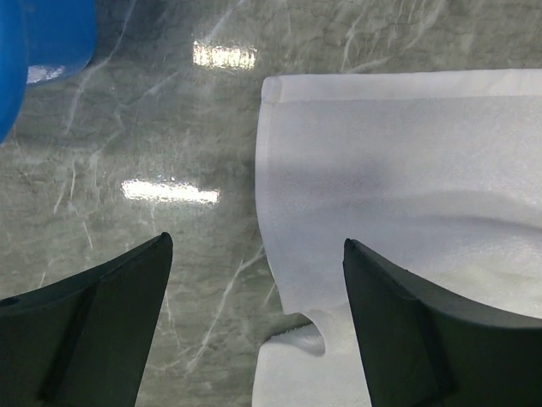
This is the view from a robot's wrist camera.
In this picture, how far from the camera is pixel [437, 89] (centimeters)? 20.8
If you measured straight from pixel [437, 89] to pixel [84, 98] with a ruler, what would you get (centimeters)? 21.8
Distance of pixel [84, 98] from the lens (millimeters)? 203
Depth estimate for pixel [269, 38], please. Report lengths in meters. 0.195
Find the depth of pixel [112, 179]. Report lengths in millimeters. 220
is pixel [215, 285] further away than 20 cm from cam Yes.
